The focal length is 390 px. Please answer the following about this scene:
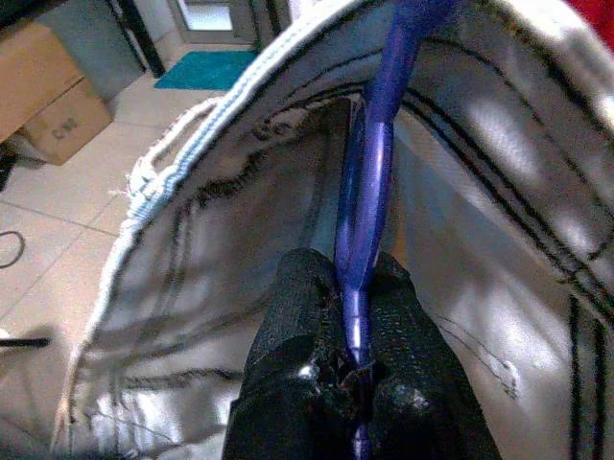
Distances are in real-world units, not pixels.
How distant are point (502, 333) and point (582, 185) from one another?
2.45 inches

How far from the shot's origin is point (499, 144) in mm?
77

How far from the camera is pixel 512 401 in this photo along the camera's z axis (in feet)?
0.377

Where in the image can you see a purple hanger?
(372,163)

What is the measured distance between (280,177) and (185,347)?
6.0 centimetres

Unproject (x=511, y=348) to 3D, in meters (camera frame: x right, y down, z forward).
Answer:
(0.060, 0.036, 0.113)

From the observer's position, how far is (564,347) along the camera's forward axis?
0.102 metres

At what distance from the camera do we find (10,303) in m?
1.049

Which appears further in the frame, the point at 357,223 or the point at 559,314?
the point at 559,314

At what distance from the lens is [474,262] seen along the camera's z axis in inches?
4.47

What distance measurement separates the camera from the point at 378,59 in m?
0.070

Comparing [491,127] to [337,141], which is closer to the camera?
[491,127]

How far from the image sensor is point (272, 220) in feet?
0.369

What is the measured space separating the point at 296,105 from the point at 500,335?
0.090 m

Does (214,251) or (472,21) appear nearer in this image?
(472,21)

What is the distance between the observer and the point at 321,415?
0.181ft

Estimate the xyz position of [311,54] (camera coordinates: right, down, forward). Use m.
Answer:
(0.000, -0.030, 0.066)

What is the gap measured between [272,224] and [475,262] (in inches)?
2.37
